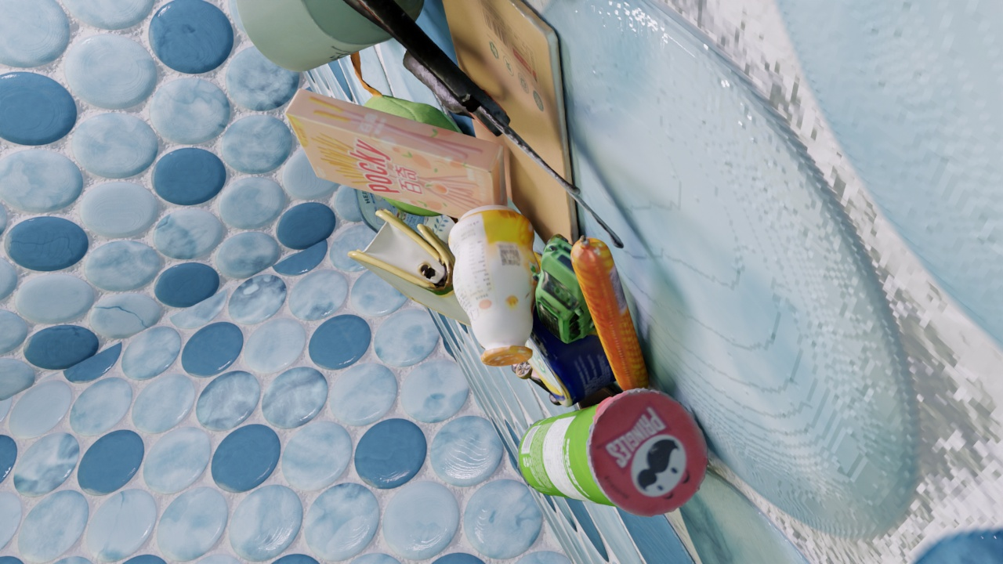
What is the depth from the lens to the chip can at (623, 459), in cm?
52.1
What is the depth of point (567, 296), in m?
0.445
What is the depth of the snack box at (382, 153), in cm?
52.9
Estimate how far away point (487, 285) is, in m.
0.473
